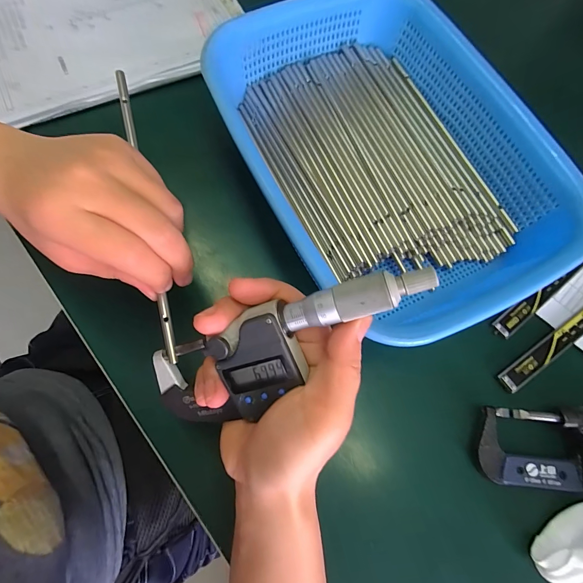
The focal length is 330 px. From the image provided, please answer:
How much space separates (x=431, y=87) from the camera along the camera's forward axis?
317mm

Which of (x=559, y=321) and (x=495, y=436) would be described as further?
(x=559, y=321)

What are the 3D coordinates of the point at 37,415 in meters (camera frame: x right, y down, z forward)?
(-0.221, 0.108, 0.279)

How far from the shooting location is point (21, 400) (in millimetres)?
293

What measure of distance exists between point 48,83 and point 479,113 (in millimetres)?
399

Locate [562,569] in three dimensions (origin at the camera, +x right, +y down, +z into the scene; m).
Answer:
(0.168, 0.174, 0.213)

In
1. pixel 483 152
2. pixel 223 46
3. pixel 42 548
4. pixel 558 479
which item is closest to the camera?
pixel 42 548

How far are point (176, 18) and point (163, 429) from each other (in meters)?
0.40

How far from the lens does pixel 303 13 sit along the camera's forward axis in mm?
290

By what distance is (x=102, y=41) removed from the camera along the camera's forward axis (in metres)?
0.34

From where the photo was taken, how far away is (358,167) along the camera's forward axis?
0.962ft

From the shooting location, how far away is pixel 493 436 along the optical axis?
0.807 feet

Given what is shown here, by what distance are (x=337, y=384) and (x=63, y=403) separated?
0.949 feet

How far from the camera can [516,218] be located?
0.29 m

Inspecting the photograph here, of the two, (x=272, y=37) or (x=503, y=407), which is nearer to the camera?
(x=503, y=407)

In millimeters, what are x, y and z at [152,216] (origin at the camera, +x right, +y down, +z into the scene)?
(-70, -37, 164)

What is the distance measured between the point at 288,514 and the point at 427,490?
15.0 centimetres

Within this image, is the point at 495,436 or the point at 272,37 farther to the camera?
the point at 272,37

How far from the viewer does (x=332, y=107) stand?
314 millimetres

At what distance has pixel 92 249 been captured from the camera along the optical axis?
150mm

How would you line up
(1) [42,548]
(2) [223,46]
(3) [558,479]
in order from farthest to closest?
(2) [223,46]
(3) [558,479]
(1) [42,548]

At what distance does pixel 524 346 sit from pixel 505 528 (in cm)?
13.4
